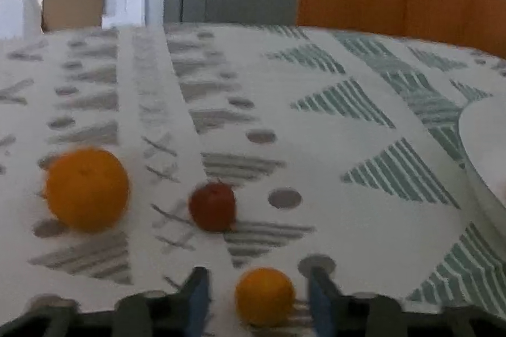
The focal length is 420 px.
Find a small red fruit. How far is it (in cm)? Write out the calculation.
Position in the image: (213, 206)
Endpoints: (212, 181), (212, 232)
Size in the image = 232 − 181 = 51 px
Real size ≈ 2.5 cm
Depth = focal length × real size ÷ size in the image = 420 × 2.5 ÷ 51 = 20.6 cm
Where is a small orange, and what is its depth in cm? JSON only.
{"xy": [264, 297], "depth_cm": 15.6}
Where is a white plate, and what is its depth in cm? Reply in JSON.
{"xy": [492, 138], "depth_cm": 26.6}
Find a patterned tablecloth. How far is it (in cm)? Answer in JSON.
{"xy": [379, 138], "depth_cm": 28.4}
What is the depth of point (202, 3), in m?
1.527
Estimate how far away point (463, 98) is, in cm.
36.3
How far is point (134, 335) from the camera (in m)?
0.080
